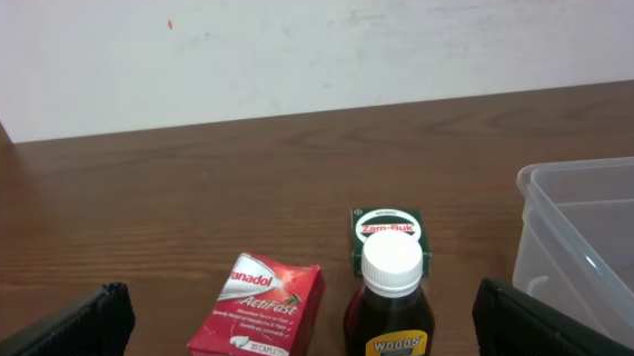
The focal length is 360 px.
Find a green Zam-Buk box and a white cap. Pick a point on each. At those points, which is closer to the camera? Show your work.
Green Zam-Buk box: at (372, 220), depth ≈ 32.8 cm
White cap: at (392, 259), depth ≈ 17.8 cm
Comparison: 17.8 < 32.8
Closer to the camera: white cap
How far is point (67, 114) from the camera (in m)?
0.626
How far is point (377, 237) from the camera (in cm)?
19.0
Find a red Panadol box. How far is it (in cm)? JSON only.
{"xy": [253, 336], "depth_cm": 23.5}
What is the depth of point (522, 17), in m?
0.525
